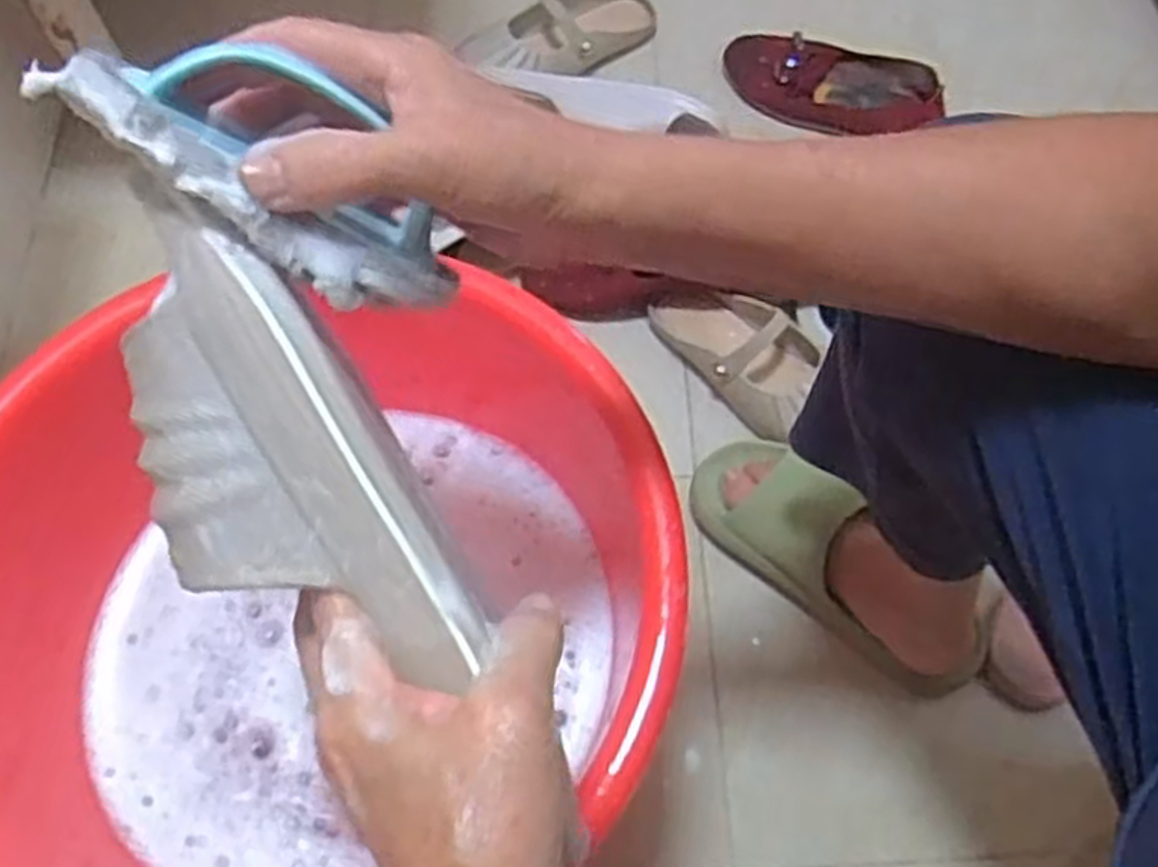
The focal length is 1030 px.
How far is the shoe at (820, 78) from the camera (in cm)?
105.8
